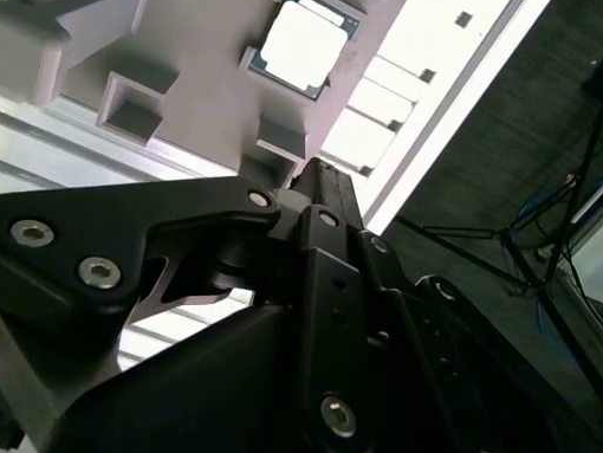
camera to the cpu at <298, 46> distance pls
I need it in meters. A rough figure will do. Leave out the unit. 0.28
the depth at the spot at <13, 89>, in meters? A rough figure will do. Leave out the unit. 0.17
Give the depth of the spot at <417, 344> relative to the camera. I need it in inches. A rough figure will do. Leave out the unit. 4
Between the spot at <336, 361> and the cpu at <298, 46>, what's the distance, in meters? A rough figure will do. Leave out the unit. 0.24
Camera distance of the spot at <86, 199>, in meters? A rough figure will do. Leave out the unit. 0.09
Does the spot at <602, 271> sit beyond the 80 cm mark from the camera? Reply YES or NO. YES
